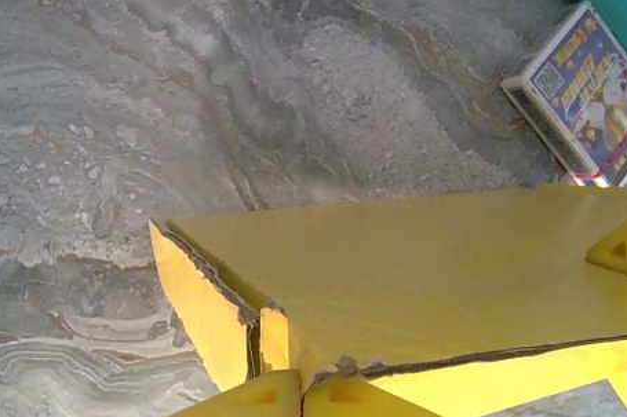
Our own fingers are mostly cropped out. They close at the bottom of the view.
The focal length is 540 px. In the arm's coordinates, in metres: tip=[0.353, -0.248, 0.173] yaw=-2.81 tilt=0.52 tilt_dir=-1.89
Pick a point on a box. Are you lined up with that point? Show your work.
Box: pixel (578, 87)
Spot straight below the gripper: (256, 352)
Gap right in the image: about 0.199 m
Gap up in the image: about 0.083 m
Image right, in the arm's axes = (cos(yaw), sin(yaw)) = (cos(-2.81), sin(-2.81)) = (-0.946, -0.326)
Image up, in the arm's axes = (-sin(yaw), cos(yaw)) = (0.326, -0.946)
Move = gap right * image right + gap up * image up = 0.199 * (-0.946, -0.326) + 0.083 * (0.326, -0.946) = (-0.161, -0.143) m
New position = tip + move = (0.353, -0.248) + (-0.161, -0.143) = (0.192, -0.391) m
Distance to move = sqrt((-0.161)^2 + (-0.143)^2) = 0.215 m
Lined up (within 0.02 m)? 0.215 >= 0.02, so no
